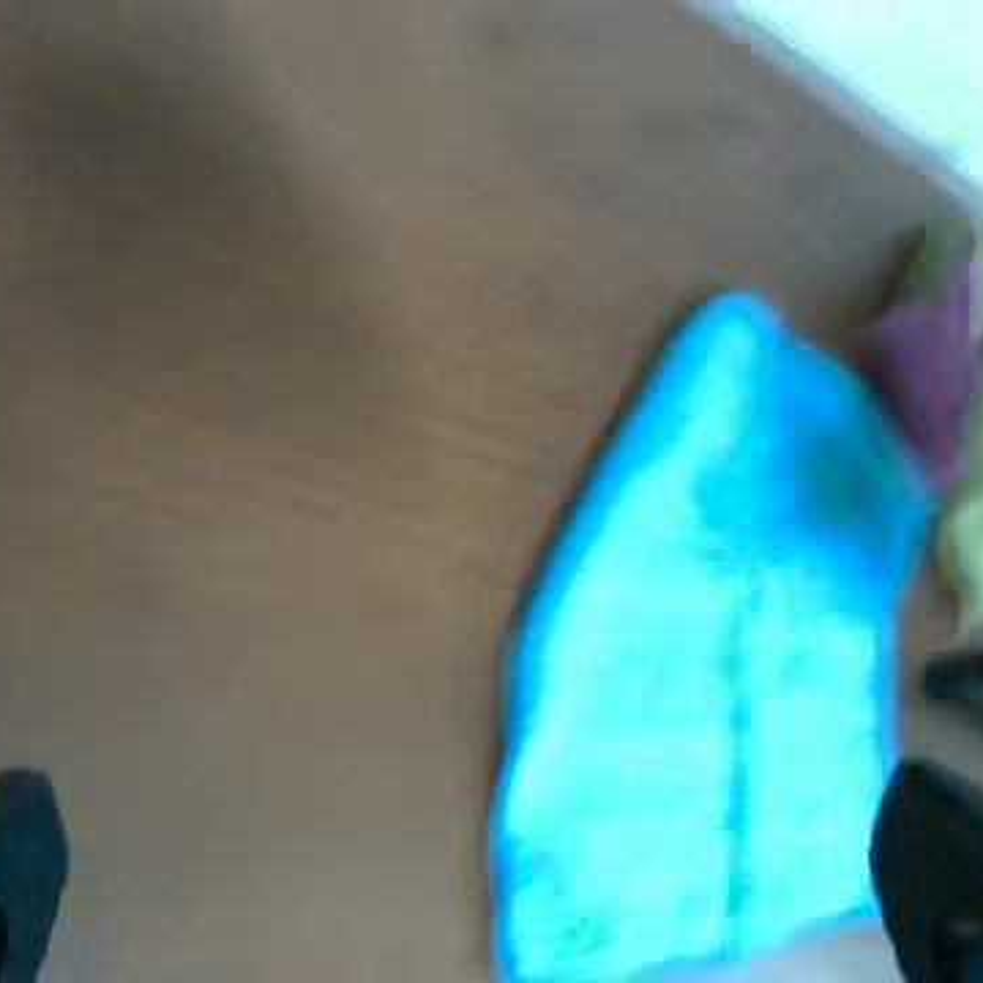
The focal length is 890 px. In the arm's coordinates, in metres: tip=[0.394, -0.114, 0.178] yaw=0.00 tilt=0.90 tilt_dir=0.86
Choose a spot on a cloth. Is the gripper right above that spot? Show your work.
Cloth: pixel (719, 686)
Going straight down, the gripper lands at: (7, 709)
Error right in the image ~ 0.315 m
Error up in the image ~ 0.002 m
Image right, in the arm's axes = (cos(yaw), sin(yaw)) = (cos(0.00), sin(0.00)) = (1.000, 0.000)
Image up, in the arm's axes = (-sin(yaw), cos(yaw)) = (0.000, 1.000)
Move = error right * image right + error up * image up = 0.315 * (1.000, 0.000) + 0.002 * (0.000, 1.000) = (0.315, 0.002) m
Goal = tip + move = (0.394, -0.114) + (0.315, 0.002) = (0.709, -0.112) m
Distance to move = sqrt(0.315**2 + 0.002**2) = 0.315 m
Lined up (within 0.02 m)? 0.315 >= 0.02, so no
